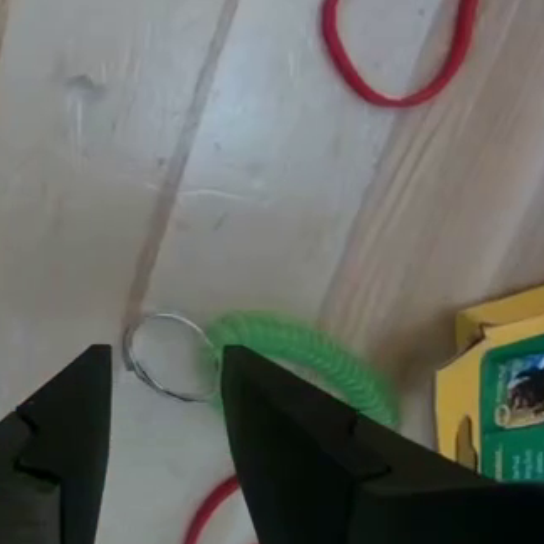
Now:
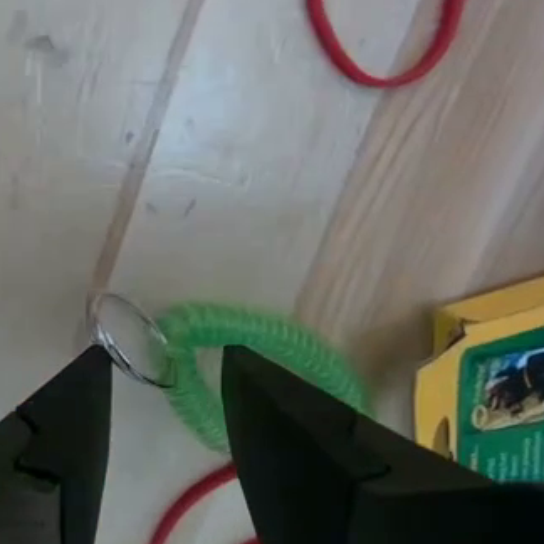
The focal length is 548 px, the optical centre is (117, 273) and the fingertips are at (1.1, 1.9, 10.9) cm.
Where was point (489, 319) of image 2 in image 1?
[509, 322]
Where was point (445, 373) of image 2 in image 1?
[466, 374]
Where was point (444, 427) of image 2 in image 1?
[466, 425]
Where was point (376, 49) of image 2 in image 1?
[391, 71]
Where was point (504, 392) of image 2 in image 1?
[526, 391]
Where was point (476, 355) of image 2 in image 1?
[496, 356]
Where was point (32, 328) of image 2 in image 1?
[75, 338]
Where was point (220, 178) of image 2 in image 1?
[246, 196]
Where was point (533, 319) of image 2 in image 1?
out of view
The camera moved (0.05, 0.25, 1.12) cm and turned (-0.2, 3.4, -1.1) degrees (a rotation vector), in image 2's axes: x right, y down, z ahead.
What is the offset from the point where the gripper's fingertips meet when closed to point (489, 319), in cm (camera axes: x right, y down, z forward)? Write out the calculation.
Match in image 1: (509, 322)
Lens distortion: small
Without the rotation = (509, 322) rotated by (0.2, -3.4, 1.1) degrees = (461, 325)
Disparity in x = 461 - 489 = -28 px
Pixels from centre = 461 - 117 = 344 px
Depth = (focal length * move right - pixels from centre * move ahead) / disparity = (548 * 0.05 - 344 * 1.12) / (-28) = (27.4 - 385.28) / (-28) = -357.88 / (-28) = 12.8 cm
Right of the camera = (x - centre x) * depth / focal length = (489 - 117) * 12.8 / 548 = 8.7 cm
Down from the camera = (y - centre y) * depth / focal length = (319 - 273) * 12.8 / 548 = 1.1 cm
Offset = (right, down, depth) - fingertips = (8.7, 1.1, 12.8) - (1.1, 1.9, 10.9) = (7.6, -0.8, 1.9) cm
Would the fingertips close on that exact spot? no
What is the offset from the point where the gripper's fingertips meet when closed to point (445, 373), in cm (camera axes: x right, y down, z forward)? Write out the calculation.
Match in image 1: (466, 374)
Lens distortion: small
Without the rotation = (466, 374) rotated by (0.2, -3.4, 1.1) degrees = (420, 375)
Disparity in x = 420 - 445 = -25 px
Pixels from centre = 420 - 117 = 303 px
Depth = (focal length * move right - pixels from centre * move ahead) / disparity = (548 * 0.05 - 303 * 1.12) / (-25) = (27.4 - 339.36) / (-25) = -311.96 / (-25) = 12.5 cm
Right of the camera = (x - centre x) * depth / focal length = (445 - 117) * 12.5 / 548 = 7.5 cm
Down from the camera = (y - centre y) * depth / focal length = (373 - 273) * 12.5 / 548 = 2.3 cm
Offset = (right, down, depth) - fingertips = (7.5, 2.3, 12.5) - (1.1, 1.9, 10.9) = (6.4, 0.4, 1.6) cm
Would the fingertips close on that exact spot? no
